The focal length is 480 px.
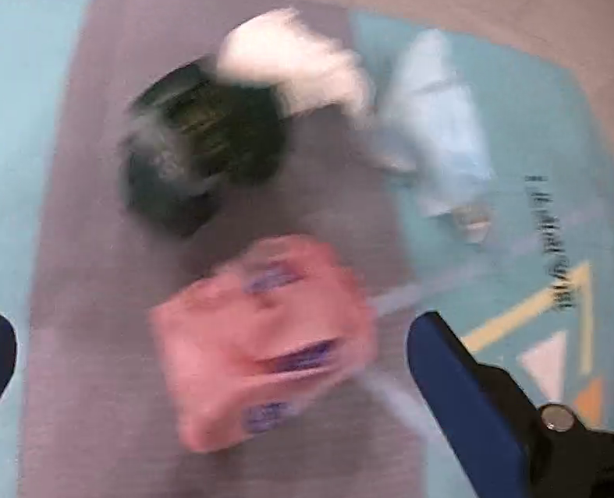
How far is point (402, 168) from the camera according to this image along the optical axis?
0.25 metres

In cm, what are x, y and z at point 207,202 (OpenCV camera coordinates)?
(-3.9, -1.8, 18.7)

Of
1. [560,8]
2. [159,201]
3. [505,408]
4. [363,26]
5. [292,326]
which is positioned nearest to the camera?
[505,408]

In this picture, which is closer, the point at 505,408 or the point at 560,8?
the point at 505,408

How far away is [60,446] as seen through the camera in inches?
6.06

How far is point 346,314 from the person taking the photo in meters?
0.16

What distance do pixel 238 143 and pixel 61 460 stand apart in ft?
0.46

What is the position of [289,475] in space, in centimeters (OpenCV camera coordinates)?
(-0.3, 9.3, 18.1)

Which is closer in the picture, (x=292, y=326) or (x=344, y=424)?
(x=292, y=326)

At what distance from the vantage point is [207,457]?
17.3cm

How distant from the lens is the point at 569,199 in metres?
0.30

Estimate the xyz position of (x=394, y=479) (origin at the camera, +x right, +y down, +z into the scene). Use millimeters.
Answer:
(43, 103, 195)

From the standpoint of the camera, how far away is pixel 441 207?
0.25 m

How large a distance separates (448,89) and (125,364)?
0.623ft

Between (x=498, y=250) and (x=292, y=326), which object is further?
(x=498, y=250)

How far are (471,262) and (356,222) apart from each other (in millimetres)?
71

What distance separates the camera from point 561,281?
0.27m

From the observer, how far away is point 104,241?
18.9 cm

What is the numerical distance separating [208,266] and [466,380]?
0.446 feet

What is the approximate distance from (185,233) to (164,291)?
0.087ft

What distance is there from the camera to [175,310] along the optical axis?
0.16 m

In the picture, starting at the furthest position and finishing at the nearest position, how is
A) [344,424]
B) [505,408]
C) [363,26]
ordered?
1. [363,26]
2. [344,424]
3. [505,408]

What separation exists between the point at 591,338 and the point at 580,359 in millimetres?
19
